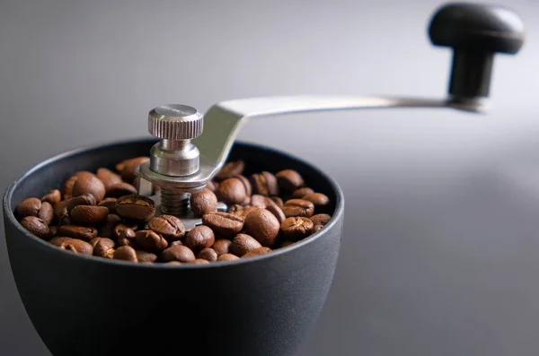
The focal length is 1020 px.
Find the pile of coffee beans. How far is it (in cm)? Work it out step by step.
Location: (166, 238)
Opposite edges: (21, 219), (328, 213)
Span in the image = sqrt((328 - 21)^2 + (219 - 213)^2) = 307 px
True span ≈ 8.1 cm
Depth = focal length * true span / span in the image = 1020 * 8.1 / 307 = 26.9 cm
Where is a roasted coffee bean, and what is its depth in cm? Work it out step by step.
Location: (224, 223)
Opposite edges: (202, 218), (242, 228)
Span in the image = sqrt((242 - 202)^2 + (228 - 218)^2) = 41 px
True span ≈ 1.1 cm
Depth = focal length * true span / span in the image = 1020 * 1.1 / 41 = 27.4 cm
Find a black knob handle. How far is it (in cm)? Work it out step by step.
Location: (475, 43)
Opposite edges: (460, 100), (485, 4)
Span in the image = sqrt((485 - 460)^2 + (100 - 4)^2) = 99 px
True span ≈ 3.4 cm
Depth = focal length * true span / span in the image = 1020 * 3.4 / 99 = 35.0 cm
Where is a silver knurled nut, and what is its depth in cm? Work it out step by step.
Location: (175, 122)
Opposite edges: (148, 121), (203, 124)
Span in the image = sqrt((203 - 148)^2 + (124 - 121)^2) = 55 px
True span ≈ 1.4 cm
Depth = focal length * true span / span in the image = 1020 * 1.4 / 55 = 26.0 cm
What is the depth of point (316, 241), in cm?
24.9
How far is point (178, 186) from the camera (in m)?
0.271
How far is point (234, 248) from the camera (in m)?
0.261
